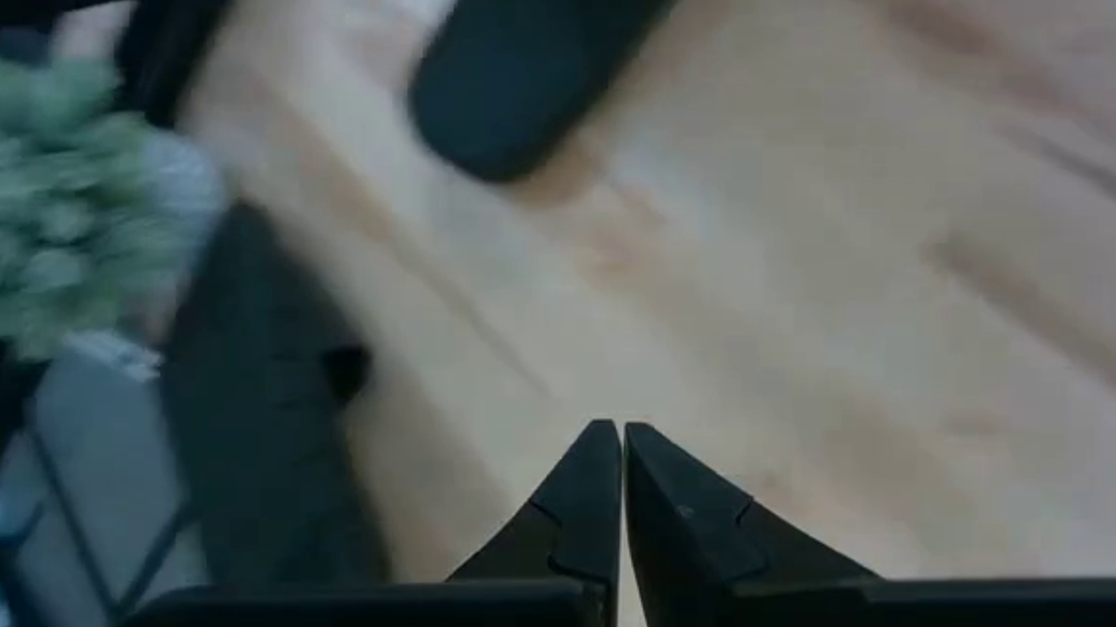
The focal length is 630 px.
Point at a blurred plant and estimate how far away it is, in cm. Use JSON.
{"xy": [60, 180], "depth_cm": 28.7}
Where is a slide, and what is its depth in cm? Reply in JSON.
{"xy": [522, 68], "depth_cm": 26.5}
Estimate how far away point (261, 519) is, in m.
0.245
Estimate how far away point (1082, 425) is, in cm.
18.3
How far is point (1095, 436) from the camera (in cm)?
18.2
